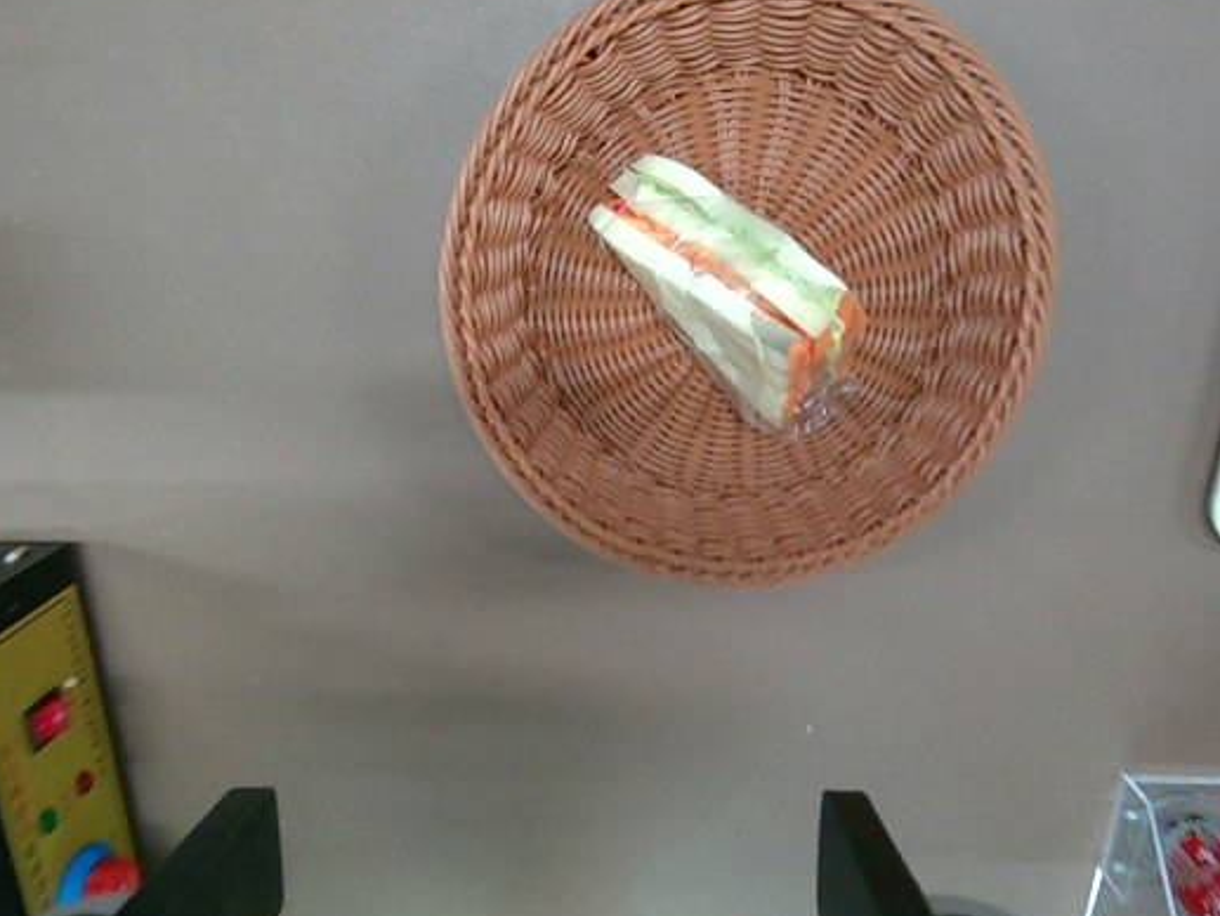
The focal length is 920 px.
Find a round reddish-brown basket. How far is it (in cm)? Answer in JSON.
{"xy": [548, 452], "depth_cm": 48.2}
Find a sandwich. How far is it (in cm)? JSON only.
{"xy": [725, 286], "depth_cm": 38.8}
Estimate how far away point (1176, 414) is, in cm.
50.5
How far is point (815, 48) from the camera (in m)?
0.427
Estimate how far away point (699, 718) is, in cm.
57.5
